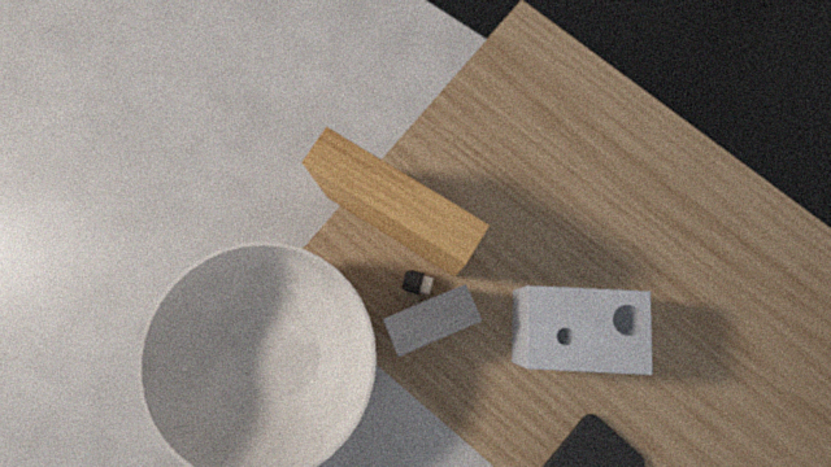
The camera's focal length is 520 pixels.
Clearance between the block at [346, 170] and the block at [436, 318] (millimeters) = 12
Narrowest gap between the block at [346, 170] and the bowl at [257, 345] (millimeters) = 53
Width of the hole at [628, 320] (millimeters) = 26
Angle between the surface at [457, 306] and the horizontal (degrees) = 0
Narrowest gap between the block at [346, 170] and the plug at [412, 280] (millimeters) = 13
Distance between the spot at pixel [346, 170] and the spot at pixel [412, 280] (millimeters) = 135
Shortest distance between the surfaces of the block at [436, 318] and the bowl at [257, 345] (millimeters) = 11
